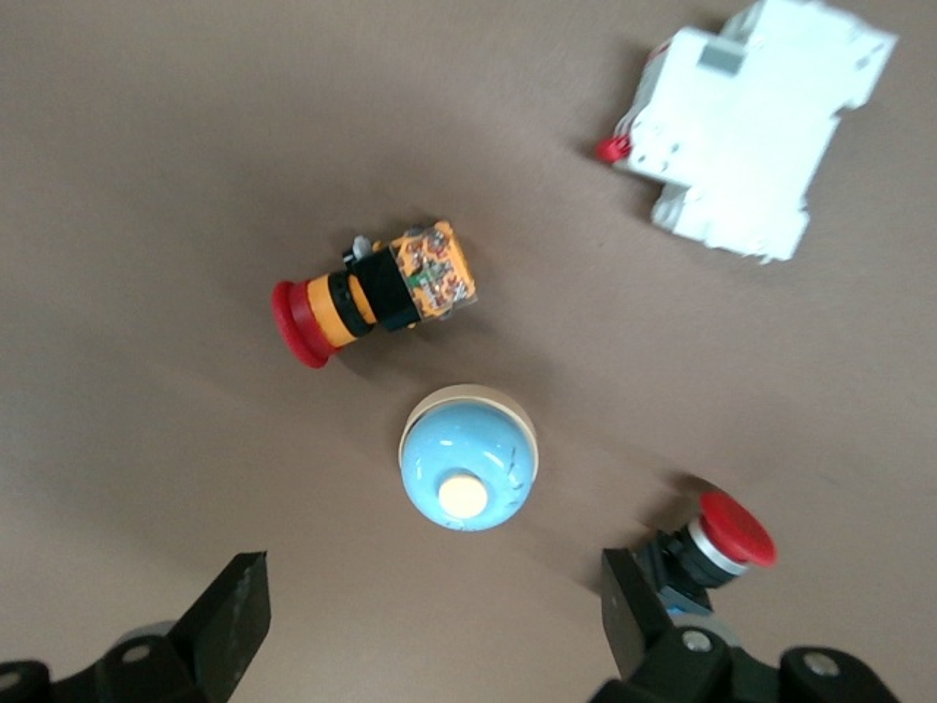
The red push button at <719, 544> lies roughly 13.9 centimetres from the fingertips.
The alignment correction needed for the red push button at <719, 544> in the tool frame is 11.6 centimetres to the right and 2.9 centimetres down.
